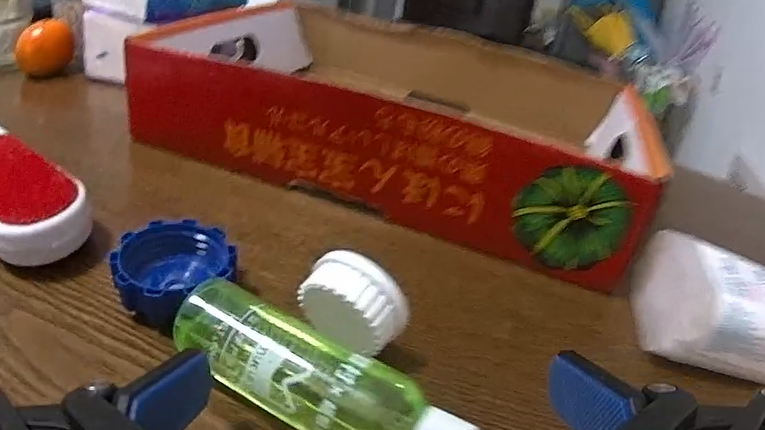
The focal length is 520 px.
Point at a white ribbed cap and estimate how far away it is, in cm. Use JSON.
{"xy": [355, 301], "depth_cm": 17.7}
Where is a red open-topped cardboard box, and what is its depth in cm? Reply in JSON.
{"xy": [380, 175], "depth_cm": 27.1}
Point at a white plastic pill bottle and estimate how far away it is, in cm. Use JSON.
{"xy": [720, 315], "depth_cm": 19.2}
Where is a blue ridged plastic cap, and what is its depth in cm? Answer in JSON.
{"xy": [173, 262], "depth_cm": 20.5}
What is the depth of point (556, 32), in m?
2.693
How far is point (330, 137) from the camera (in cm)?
27.0
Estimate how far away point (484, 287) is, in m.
0.249
